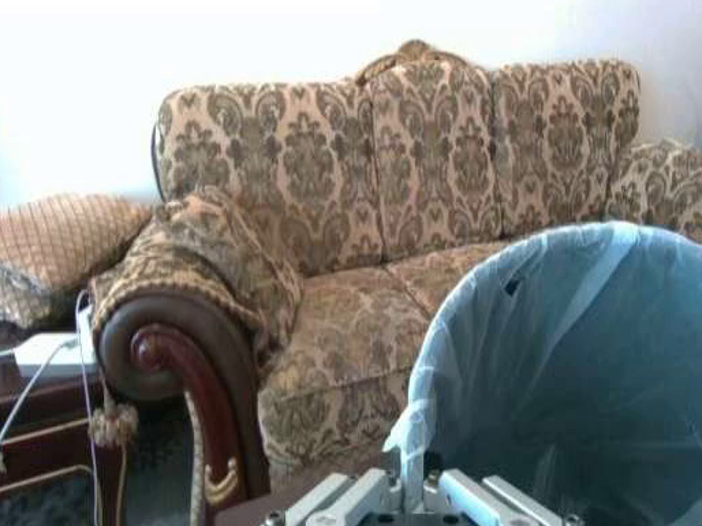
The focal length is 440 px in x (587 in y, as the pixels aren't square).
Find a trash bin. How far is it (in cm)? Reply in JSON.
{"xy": [626, 435], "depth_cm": 26.7}
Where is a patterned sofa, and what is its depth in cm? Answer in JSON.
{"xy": [394, 202], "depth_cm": 175.0}
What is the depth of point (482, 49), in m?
2.079
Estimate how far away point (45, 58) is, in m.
1.550
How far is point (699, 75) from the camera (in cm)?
254.3
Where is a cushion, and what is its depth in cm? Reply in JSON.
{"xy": [38, 243], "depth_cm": 124.3}
